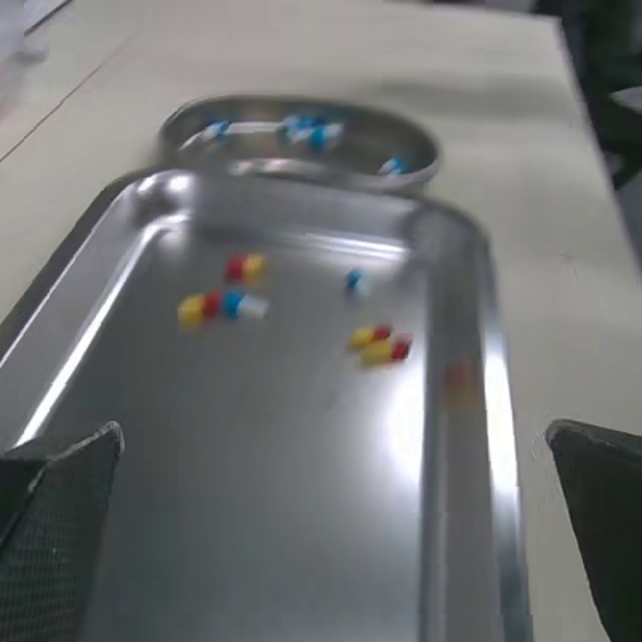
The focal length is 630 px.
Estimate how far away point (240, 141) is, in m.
0.427
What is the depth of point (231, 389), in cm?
27.2
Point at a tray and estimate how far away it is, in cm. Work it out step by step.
Location: (296, 136)
Opposite edges: (164, 123), (440, 155)
Apparent size = sqrt((440 - 164)**2 + (155 - 123)**2) = 278 px
Actual size ~ 17.9 cm
Distance = focal length * actual size / apparent size = 630 * 17.9 / 278 = 40.6 cm
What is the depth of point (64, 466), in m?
0.077
